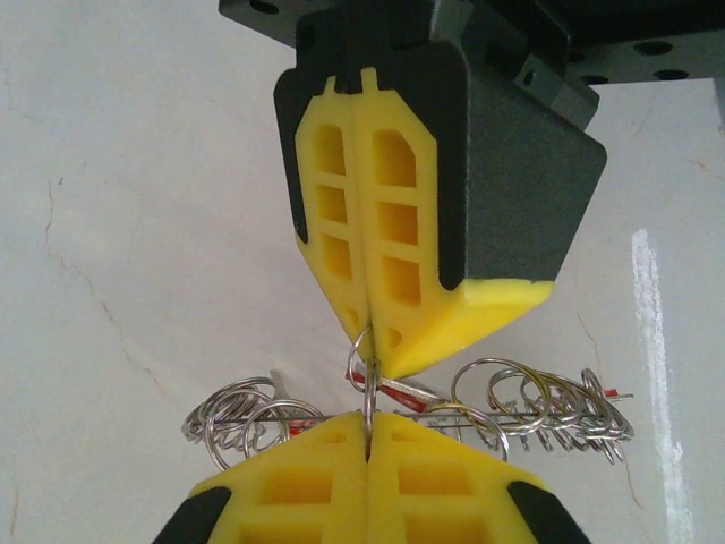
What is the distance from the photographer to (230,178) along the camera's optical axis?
327mm

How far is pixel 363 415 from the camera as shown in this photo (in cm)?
8.9

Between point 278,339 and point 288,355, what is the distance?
0.013 meters

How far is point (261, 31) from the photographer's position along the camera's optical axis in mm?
115

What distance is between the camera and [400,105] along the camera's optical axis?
73 mm

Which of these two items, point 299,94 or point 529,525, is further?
point 299,94

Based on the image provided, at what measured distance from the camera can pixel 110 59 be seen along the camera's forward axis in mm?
404

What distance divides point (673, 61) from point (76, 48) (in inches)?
19.80

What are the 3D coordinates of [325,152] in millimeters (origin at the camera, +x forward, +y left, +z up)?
(95, 8, 25)

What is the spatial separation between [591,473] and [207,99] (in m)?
0.367

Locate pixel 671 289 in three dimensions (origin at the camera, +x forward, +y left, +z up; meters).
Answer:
(0.237, -0.165, -0.010)

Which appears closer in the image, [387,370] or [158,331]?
[387,370]

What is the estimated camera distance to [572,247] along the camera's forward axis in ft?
0.839

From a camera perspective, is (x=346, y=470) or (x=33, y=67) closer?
(x=346, y=470)

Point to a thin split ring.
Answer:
[369, 391]

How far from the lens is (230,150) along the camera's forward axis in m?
0.336

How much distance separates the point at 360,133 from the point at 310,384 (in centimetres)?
20.4

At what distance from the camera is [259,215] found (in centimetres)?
31.0
